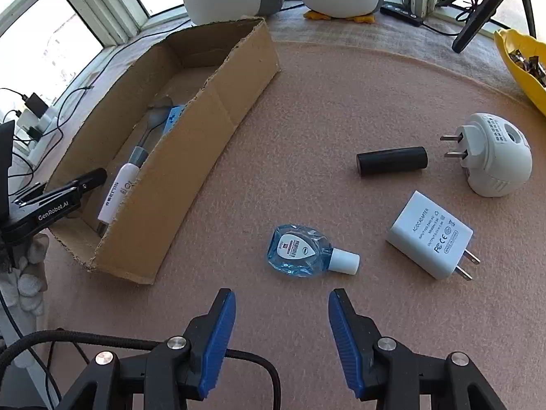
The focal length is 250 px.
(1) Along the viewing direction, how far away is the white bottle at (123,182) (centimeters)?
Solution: Roughly 17.7 cm from the viewpoint.
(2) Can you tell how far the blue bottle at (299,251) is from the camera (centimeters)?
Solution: The camera is 15.0 cm from the blue bottle at (299,251).
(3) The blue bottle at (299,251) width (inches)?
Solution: It measures about 1.1 in.
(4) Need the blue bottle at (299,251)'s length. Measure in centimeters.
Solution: 5.6 cm.
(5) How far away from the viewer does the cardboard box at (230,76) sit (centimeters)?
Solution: 17.2 cm, roughly.
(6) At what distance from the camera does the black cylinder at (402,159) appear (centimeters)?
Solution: 15.9 cm.
